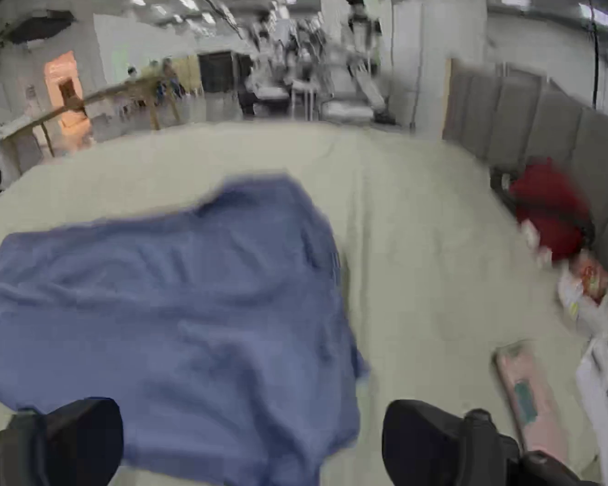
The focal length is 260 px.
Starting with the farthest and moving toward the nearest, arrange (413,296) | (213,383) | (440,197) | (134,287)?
1. (440,197)
2. (413,296)
3. (134,287)
4. (213,383)

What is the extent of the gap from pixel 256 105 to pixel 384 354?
148.57 inches

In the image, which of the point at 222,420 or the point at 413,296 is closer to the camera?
the point at 222,420

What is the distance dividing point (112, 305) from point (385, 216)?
1.360ft

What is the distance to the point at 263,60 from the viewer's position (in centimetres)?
305.3

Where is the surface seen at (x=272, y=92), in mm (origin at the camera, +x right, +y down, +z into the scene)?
(-345, -2107, 3287)

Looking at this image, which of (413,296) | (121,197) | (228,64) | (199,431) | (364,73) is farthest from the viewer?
(228,64)

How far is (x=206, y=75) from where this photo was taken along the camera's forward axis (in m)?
6.43

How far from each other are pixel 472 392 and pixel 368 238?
0.785 ft

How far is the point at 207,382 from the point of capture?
0.18 metres

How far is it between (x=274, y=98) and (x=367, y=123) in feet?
5.55

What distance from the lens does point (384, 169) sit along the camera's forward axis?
0.61 metres

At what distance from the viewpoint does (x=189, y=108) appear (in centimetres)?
483.3

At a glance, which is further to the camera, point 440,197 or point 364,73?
point 364,73

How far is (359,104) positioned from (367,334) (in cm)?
256.8

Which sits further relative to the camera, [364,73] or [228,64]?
[228,64]

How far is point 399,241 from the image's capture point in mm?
375

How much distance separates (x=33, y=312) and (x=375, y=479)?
0.42 metres

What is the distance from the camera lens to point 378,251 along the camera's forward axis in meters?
0.35

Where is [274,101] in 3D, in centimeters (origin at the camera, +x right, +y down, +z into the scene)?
(-32.9, -198.0, 332.5)

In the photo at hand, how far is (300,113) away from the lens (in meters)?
3.46

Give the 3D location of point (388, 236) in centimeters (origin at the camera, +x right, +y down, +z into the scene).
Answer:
(12.6, -1.2, 38.1)

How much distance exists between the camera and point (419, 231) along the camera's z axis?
0.40 meters
